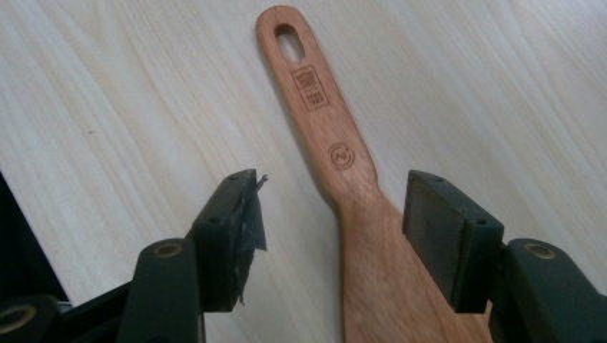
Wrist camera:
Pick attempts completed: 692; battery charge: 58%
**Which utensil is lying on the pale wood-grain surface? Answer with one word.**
spatula

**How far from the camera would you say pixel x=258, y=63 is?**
roughly 15.5 centimeters

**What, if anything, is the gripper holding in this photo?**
nothing

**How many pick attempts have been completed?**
692 pick attempts

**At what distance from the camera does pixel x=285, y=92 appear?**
roughly 15.0 centimeters

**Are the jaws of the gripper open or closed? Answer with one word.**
open

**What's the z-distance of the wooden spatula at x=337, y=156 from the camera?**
roughly 14.7 centimeters

